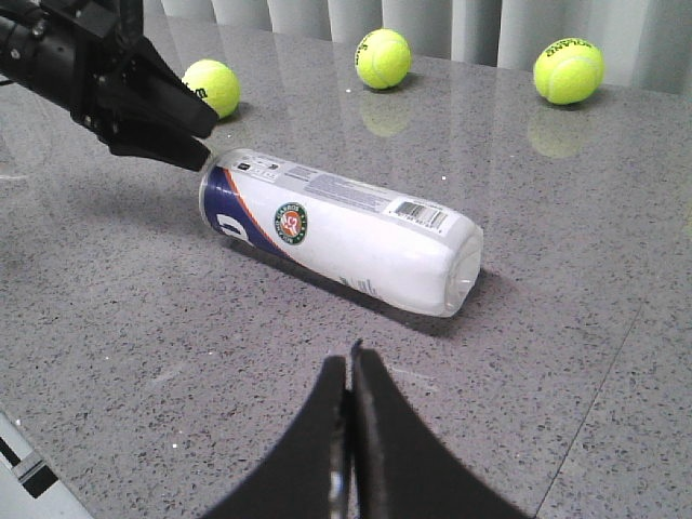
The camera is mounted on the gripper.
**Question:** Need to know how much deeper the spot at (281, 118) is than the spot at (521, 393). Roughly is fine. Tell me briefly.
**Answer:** About 31 cm.

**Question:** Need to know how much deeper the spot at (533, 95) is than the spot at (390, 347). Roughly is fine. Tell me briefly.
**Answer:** About 24 cm.

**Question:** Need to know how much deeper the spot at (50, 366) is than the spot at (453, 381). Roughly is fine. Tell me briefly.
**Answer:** About 5 cm.

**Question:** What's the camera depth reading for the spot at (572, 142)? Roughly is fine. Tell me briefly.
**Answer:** 48 cm or so.

